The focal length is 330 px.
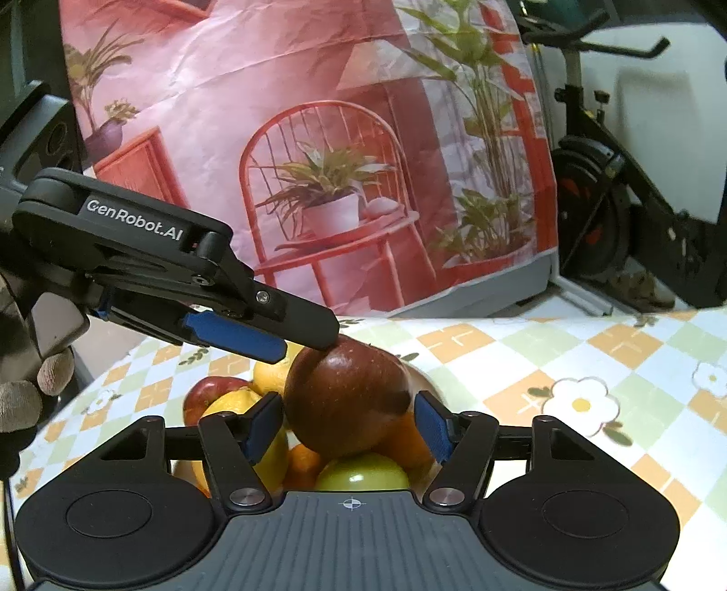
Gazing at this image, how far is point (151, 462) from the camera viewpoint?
0.061 metres

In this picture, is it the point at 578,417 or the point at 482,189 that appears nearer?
the point at 578,417

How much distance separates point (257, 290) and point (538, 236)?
1064 millimetres

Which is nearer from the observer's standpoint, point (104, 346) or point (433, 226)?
point (433, 226)

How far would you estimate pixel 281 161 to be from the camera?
0.717m

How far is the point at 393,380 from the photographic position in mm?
135

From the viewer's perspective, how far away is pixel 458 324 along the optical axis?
318 millimetres

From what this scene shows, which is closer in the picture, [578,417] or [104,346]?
[578,417]

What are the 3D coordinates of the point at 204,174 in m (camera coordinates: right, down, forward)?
(-0.330, -0.333, 0.685)

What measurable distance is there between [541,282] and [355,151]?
0.770 m

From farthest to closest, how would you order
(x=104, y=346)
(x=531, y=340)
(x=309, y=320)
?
(x=104, y=346)
(x=531, y=340)
(x=309, y=320)

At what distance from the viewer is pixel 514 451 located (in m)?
0.082

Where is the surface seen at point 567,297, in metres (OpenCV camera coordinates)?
(0.784, -0.076, 1.026)

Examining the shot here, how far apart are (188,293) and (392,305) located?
33.62 inches

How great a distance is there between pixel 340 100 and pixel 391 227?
35.0 centimetres

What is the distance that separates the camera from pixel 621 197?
70.4 centimetres

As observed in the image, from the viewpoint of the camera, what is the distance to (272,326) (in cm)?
13.4

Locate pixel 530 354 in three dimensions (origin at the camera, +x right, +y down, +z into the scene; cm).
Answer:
(14.5, 2.9, 24.1)

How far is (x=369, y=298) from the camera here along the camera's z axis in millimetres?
912

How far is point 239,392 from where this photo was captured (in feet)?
0.567

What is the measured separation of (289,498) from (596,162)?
112.0 cm

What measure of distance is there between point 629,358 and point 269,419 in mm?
255

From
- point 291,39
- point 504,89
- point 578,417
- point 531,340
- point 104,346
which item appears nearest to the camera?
point 578,417
